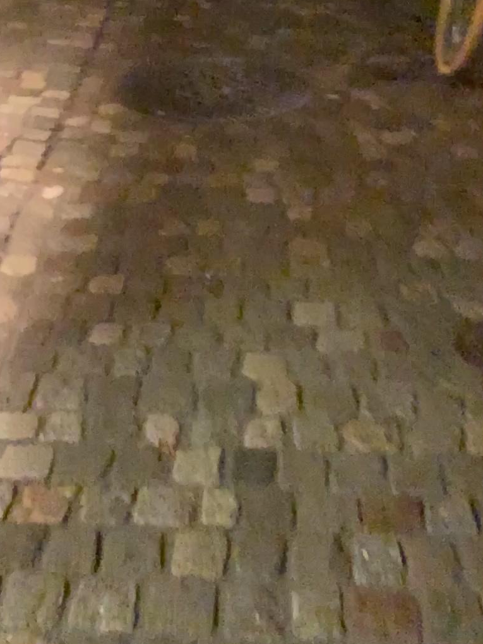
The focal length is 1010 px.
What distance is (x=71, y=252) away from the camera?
97.6 inches

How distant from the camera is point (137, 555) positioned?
1656 millimetres

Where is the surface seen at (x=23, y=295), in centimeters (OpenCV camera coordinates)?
(-49, -6, 231)

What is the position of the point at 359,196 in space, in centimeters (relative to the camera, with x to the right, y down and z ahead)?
(33, -35, 277)

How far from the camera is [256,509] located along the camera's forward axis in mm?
1753

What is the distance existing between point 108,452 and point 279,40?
2574 mm

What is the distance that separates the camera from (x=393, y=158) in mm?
2993

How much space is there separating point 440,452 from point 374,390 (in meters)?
0.21

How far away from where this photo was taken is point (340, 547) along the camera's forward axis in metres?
1.68

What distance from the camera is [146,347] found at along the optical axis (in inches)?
84.7

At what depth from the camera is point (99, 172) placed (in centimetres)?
288

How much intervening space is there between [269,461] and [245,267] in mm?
701

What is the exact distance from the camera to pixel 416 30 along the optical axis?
163 inches

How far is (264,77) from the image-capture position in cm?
361

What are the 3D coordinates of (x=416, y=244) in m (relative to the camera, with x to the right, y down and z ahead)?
(0.45, -0.20, 2.55)
